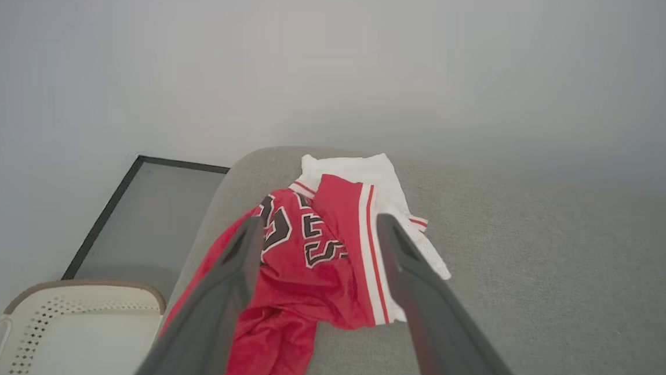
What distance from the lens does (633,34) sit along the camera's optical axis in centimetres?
34.8

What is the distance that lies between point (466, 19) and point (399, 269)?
1.401ft

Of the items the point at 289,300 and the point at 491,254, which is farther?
the point at 491,254

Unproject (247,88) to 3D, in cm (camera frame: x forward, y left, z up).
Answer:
(57.5, 17.7, 20.4)

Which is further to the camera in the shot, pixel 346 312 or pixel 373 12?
pixel 373 12

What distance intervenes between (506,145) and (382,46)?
0.311m

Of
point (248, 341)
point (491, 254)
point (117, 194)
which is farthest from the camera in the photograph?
point (117, 194)

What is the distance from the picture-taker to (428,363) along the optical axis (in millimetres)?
66

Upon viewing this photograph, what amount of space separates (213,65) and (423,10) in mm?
399

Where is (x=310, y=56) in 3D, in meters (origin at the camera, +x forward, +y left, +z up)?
(0.483, 0.040, 0.227)

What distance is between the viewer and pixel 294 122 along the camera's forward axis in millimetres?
623

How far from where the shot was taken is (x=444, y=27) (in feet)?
1.308

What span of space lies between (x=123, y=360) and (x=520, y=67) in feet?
2.705

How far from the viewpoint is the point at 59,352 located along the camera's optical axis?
1.606 ft

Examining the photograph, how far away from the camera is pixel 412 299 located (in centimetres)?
7.5

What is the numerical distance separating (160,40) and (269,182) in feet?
1.210

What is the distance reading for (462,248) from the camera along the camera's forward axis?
1.186ft

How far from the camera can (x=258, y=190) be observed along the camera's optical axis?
1.371ft

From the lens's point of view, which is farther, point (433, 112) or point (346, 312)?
point (433, 112)

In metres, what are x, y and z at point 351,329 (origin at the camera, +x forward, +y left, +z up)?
(0.294, -0.018, -0.144)

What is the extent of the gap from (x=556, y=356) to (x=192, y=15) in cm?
68.3

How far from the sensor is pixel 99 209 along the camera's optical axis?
0.718 meters

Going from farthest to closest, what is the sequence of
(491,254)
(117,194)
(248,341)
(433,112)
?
(117,194), (433,112), (491,254), (248,341)
